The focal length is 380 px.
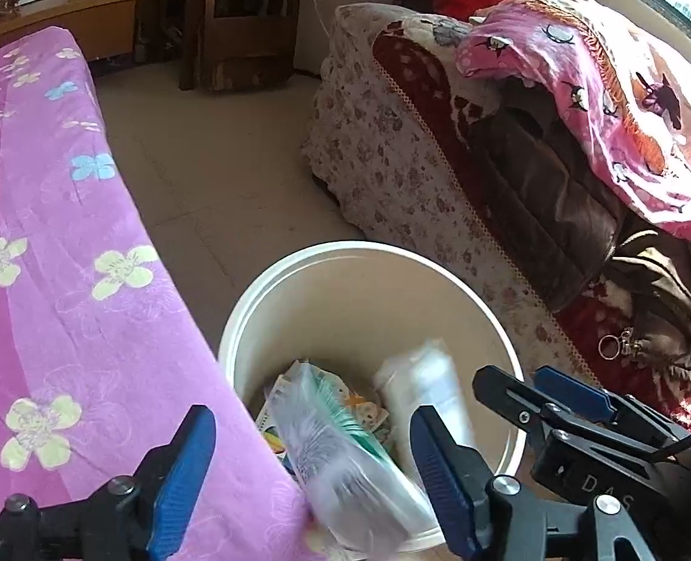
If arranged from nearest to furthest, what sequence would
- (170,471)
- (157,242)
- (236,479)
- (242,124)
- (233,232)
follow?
(170,471), (236,479), (157,242), (233,232), (242,124)

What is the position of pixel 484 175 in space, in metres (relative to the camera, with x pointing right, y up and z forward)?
(0.201, 0.153, 0.499)

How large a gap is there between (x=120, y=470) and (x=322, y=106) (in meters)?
0.847

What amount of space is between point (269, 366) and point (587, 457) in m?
0.374

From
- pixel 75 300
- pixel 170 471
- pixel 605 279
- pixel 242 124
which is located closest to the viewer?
pixel 170 471

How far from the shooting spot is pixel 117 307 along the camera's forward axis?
0.504ft

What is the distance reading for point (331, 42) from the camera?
702 millimetres

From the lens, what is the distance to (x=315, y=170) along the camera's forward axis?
0.928m

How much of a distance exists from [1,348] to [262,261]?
653 mm

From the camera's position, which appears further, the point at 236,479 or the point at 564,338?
the point at 564,338

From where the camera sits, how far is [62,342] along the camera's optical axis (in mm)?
133

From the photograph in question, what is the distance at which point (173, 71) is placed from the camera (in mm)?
1228

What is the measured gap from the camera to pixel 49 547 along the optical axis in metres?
0.044

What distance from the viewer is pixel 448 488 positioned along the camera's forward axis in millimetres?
79

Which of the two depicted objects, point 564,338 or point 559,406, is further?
point 564,338

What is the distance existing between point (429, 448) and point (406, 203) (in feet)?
2.105

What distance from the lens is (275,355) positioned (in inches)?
16.43

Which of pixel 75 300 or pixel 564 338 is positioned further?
pixel 564 338

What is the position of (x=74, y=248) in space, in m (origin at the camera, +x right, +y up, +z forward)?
(-0.145, 0.021, 0.164)

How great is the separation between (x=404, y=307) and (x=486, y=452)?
17.1 centimetres

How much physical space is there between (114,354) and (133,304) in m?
0.028

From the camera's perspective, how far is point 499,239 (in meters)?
0.516

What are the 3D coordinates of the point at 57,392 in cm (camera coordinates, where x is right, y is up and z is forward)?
(-12.2, -4.5, 12.0)
